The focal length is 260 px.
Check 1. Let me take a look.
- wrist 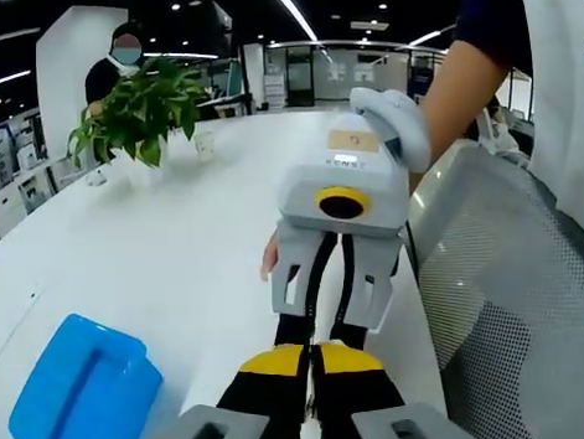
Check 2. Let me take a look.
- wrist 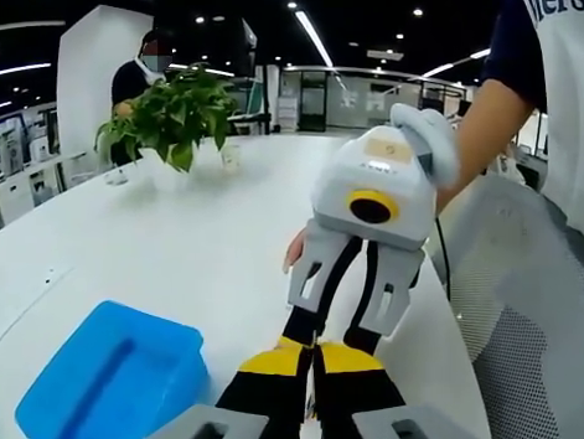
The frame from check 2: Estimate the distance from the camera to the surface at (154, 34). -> around 107.1 cm
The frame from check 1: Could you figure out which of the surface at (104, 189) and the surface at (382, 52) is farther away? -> the surface at (382, 52)
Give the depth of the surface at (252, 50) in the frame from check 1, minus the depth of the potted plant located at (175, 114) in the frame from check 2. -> 504.0 cm
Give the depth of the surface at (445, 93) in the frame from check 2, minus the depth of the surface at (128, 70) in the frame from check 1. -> 398.2 cm
